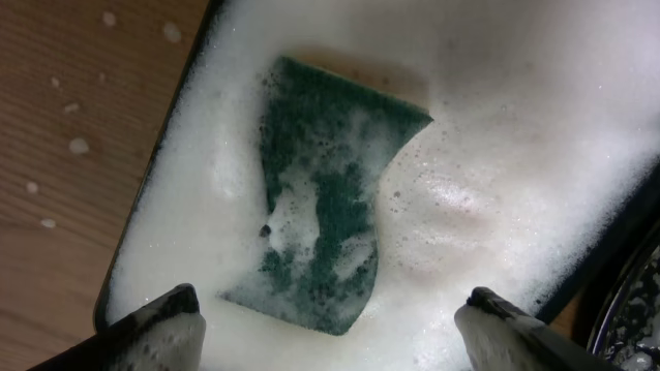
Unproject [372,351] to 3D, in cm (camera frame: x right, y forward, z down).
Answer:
(2.3, 17.7, 8.8)

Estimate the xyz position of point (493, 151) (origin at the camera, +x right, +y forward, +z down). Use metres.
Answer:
(0.072, 0.147, -0.015)

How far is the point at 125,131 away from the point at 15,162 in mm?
66

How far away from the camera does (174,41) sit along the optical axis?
0.161 metres

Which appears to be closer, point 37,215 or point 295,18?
point 295,18

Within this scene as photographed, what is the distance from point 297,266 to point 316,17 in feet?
0.366

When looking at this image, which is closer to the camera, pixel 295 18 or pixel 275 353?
pixel 295 18

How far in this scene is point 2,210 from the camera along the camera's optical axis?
0.619ft

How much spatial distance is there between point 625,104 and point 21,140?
0.284 meters

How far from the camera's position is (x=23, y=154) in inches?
7.05

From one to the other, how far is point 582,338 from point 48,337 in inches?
13.06

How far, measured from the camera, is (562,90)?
133 millimetres

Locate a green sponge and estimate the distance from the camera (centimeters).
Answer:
(325, 195), 15.3 centimeters

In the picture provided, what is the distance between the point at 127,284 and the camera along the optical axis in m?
0.198

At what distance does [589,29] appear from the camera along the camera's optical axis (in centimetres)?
12.6

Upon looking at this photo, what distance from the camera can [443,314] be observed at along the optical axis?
16.7 cm

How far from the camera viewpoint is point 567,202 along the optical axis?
0.143m

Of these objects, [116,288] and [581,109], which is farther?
[116,288]
